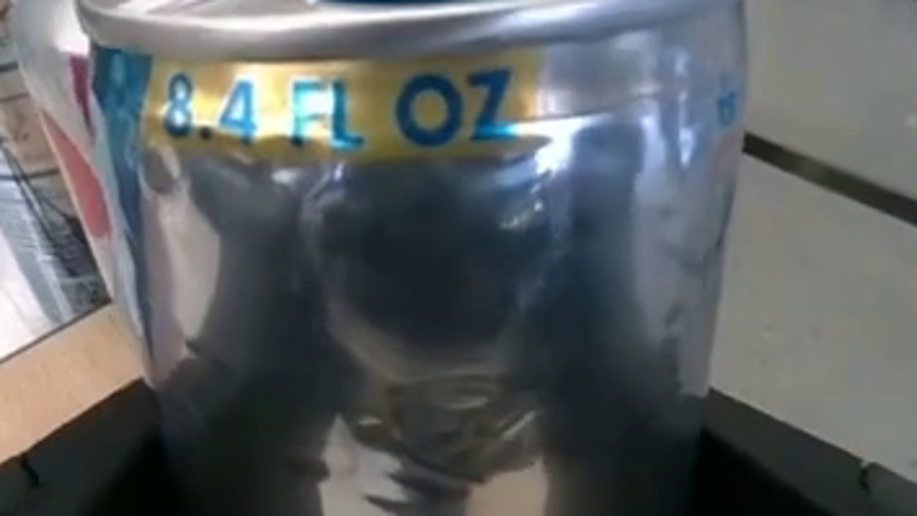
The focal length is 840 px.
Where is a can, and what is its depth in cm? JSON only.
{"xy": [412, 300], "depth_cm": 6.4}
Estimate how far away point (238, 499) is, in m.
0.076
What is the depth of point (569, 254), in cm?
6.4
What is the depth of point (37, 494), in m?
0.067
